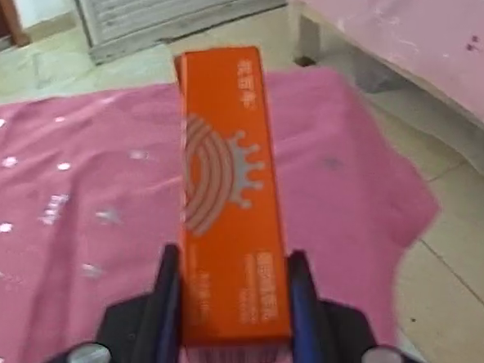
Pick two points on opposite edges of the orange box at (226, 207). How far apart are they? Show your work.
Actual span ≈ 2.2 cm
Edge pixels: (182, 209), (279, 205)
Apparent span = √((279 − 182)² + (209 − 205)²) = 97 px
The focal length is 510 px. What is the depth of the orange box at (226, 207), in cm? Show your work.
Distance = focal length × actual span ÷ apparent span = 510 × 2.2 ÷ 97 = 11.6 cm
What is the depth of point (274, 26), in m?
2.135
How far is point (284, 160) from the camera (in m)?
0.269
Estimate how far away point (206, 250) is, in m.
0.109
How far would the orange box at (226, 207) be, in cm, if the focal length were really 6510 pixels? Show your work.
Distance = focal length × actual span ÷ apparent span = 6510 × 2.2 ÷ 97 = 147.6 cm
